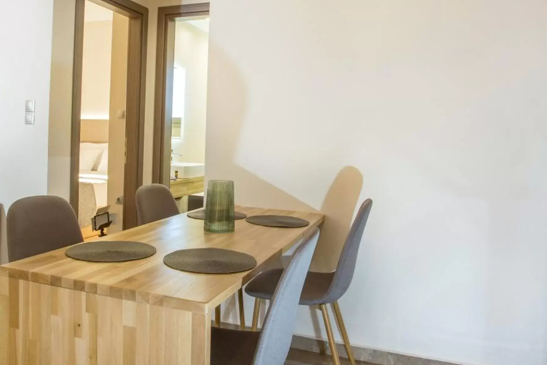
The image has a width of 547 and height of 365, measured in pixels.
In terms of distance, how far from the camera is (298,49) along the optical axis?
262 centimetres

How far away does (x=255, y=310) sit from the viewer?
7.73 ft

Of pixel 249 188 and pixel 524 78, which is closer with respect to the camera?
pixel 524 78

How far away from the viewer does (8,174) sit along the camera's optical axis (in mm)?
3228

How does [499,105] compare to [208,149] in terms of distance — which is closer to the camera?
[499,105]

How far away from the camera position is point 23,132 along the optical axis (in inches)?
125

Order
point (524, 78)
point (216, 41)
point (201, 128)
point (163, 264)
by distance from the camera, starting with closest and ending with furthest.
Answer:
point (163, 264)
point (524, 78)
point (216, 41)
point (201, 128)

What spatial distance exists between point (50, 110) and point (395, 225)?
2301 mm

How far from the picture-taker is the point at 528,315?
7.79 feet

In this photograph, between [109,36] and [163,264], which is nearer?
[163,264]

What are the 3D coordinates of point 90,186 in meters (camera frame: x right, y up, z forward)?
(-1.98, -0.04, 5.00)

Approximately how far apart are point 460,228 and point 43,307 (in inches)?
75.4

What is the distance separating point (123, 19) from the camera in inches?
164

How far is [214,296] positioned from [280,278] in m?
0.17

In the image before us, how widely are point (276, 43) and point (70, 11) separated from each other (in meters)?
1.59

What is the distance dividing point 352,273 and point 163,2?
9.72 feet

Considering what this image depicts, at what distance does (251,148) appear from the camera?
2.76 meters

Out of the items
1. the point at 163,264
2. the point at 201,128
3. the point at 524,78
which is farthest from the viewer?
the point at 201,128

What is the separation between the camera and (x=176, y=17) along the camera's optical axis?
400 cm

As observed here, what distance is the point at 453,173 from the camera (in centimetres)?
243

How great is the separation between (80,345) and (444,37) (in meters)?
2.11

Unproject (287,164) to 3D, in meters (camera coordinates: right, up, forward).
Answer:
(0.07, 0.11, 2.70)

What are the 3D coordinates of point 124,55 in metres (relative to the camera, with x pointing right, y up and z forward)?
(-1.37, 1.16, 4.18)
